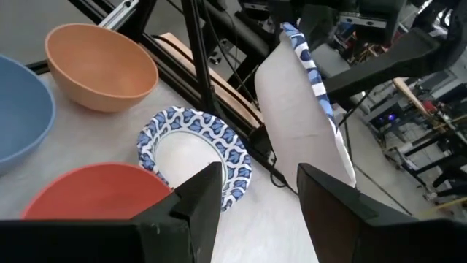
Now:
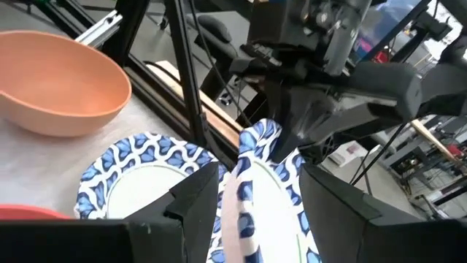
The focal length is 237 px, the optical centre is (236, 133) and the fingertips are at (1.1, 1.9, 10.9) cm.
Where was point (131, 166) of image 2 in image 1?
[165, 132]
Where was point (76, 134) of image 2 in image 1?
[120, 110]
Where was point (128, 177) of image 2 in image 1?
[164, 141]
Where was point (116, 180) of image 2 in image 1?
[157, 144]
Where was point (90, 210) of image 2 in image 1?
[153, 165]
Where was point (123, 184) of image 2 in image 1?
[161, 146]
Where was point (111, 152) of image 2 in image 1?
[153, 123]
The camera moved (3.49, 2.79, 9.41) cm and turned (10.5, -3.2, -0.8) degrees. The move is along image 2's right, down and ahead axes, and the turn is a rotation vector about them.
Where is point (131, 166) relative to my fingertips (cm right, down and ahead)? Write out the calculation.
Same point in image 1: (165, 132)
Lens distortion: small
Corrected for the turn = (165, 132) rotated by (-10.5, 3.2, 0.8) degrees = (178, 175)
Disparity in x = 178 - 131 = 47 px
Pixels from centre = 178 - 236 = -58 px
Depth = (focal length × move right - pixels from centre × move ahead) / disparity = (237 × 3.49 - (-58) × 9.41) / 47 = (827.13 - (-545.78)) / 47 = 1372.91 / 47 = 29.2 cm
Right of the camera = (x - centre x) × depth / focal length = (131 - 236) × 29.2 / 237 = -12.9 cm
Down from the camera = (y - centre y) × depth / focal length = (166 - 133) × 29.2 / 237 = 4.1 cm
From the fingertips = (right, down, depth) - fingertips = (-12.9, 4.1, 29.2) - (1.1, 1.9, 10.9) = (-14.0, 2.2, 18.3) cm
Would the fingertips close on that exact spot? no
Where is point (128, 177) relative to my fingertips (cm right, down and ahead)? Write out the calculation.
Same point in image 1: (164, 141)
Lens distortion: small
Corrected for the turn = (164, 141) rotated by (-10.5, 3.2, 0.8) degrees = (176, 184)
Disparity in x = 176 - 128 = 48 px
Pixels from centre = 176 - 236 = -60 px
Depth = (focal length × move right - pixels from centre × move ahead) / disparity = (237 × 3.49 - (-60) × 9.41) / 48 = (827.13 - (-564.6)) / 48 = 1391.73 / 48 = 29.0 cm
Right of the camera = (x - centre x) × depth / focal length = (128 - 236) × 29.0 / 237 = -13.2 cm
Down from the camera = (y - centre y) × depth / focal length = (177 - 133) × 29.0 / 237 = 5.4 cm
From the fingertips = (right, down, depth) - fingertips = (-13.2, 5.4, 29.0) - (1.1, 1.9, 10.9) = (-14.3, 3.5, 18.1) cm
Would the fingertips close on that exact spot? no
